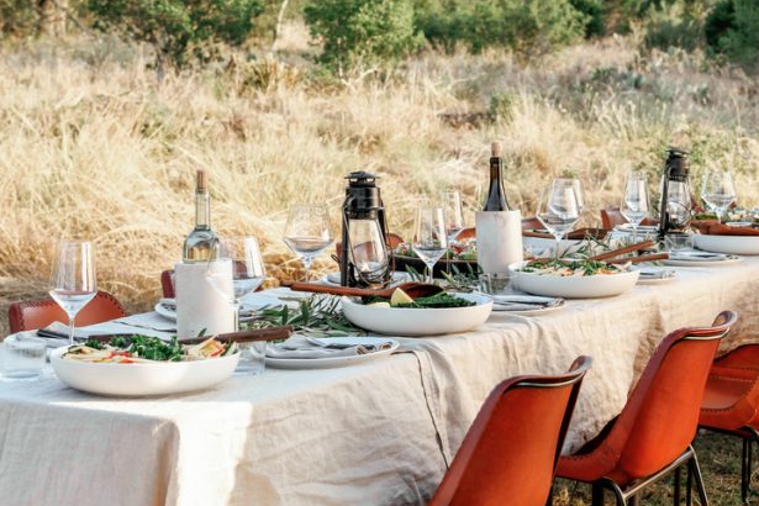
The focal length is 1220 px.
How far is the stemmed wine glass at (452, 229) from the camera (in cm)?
344.9
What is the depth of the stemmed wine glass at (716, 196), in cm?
462.1
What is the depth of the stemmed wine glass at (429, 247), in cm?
318.4
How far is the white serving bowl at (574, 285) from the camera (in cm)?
324.6
